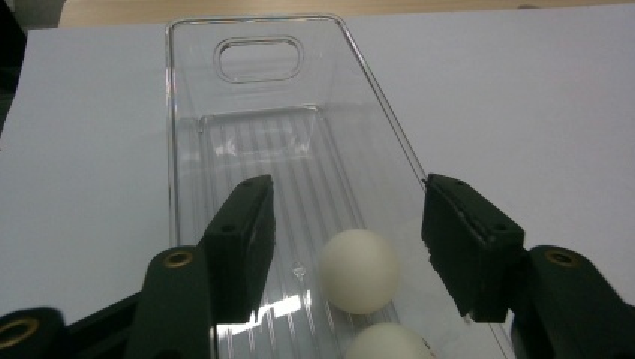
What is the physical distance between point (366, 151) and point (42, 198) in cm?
20.6

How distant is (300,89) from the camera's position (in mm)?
241

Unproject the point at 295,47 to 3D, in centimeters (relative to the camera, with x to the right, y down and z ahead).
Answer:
(-1.4, -8.5, 20.8)

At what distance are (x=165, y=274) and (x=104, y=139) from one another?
0.655 ft

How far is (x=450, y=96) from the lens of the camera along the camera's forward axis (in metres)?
0.280

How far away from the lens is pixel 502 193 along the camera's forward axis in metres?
0.229

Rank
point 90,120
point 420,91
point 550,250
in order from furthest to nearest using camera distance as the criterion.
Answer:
point 420,91 > point 90,120 > point 550,250

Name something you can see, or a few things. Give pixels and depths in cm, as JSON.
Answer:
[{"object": "oval handle cutout", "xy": [256, 60], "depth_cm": 22.0}]

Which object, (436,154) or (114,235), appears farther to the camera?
(436,154)

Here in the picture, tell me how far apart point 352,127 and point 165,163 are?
13.4 cm

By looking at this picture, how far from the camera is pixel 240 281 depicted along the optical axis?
0.237 feet

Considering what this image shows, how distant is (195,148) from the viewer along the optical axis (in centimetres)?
22.0

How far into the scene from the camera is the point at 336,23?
195 millimetres

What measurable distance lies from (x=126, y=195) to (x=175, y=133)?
0.301ft

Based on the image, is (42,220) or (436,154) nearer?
(42,220)

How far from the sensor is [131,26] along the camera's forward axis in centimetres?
28.4

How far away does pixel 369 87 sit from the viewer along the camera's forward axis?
0.550 ft

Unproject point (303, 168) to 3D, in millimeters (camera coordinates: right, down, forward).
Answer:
(-10, -8, 222)
